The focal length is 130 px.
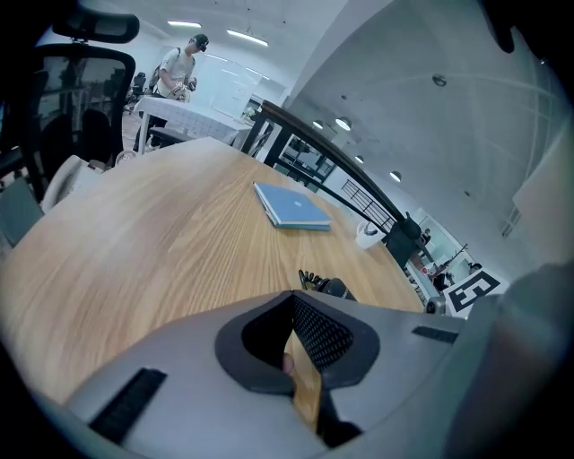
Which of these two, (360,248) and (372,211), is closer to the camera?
(360,248)

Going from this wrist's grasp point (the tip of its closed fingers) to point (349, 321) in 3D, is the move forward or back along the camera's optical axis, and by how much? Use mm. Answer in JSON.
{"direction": "back", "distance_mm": 53}

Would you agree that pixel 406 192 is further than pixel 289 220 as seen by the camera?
Yes

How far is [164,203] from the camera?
15.4 cm

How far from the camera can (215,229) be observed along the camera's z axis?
182mm

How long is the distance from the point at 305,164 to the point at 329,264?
22.584 feet

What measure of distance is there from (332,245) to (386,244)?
3.387 feet

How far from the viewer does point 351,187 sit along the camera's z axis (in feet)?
21.429

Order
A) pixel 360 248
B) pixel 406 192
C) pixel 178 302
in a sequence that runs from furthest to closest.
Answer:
pixel 406 192 > pixel 360 248 > pixel 178 302

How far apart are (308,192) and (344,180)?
22.990 feet

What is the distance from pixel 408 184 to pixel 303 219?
683.9 centimetres

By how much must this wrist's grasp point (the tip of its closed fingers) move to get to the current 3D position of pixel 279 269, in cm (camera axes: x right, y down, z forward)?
(-2.2, 1.0, 8.8)

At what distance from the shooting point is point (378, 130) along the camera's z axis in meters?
3.443

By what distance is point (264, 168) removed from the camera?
522 mm

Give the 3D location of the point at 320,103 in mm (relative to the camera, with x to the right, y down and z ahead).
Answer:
(1193, -4617, 3954)

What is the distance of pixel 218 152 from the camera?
388 millimetres

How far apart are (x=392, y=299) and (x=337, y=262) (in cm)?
25.5

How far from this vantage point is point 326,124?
15.956 feet

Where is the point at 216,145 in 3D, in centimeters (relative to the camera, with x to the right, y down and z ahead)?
(-26.9, -30.6, 42.9)

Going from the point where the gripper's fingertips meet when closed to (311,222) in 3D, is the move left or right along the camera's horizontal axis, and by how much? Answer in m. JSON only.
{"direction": "right", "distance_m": 0.049}

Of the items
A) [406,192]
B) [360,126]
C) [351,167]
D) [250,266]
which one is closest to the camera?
[250,266]

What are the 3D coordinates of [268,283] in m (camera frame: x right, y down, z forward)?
(-0.026, 0.074, 0.169)

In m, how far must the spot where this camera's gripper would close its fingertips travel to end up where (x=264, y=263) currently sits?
0.091

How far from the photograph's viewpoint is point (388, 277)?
0.446 m

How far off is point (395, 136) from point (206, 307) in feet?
17.781

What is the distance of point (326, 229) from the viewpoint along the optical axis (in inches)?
15.45

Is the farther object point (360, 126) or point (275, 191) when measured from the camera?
point (360, 126)
